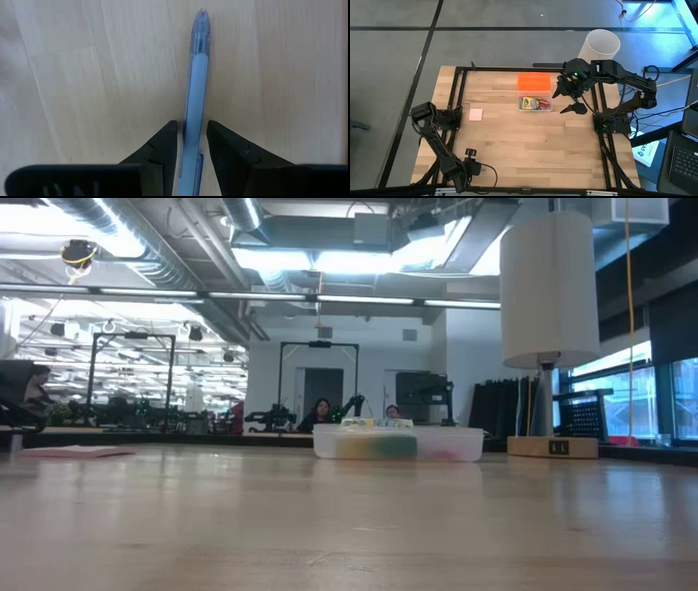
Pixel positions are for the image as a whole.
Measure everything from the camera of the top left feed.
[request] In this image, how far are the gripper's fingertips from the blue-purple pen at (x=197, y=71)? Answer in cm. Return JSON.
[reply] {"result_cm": 3.7}
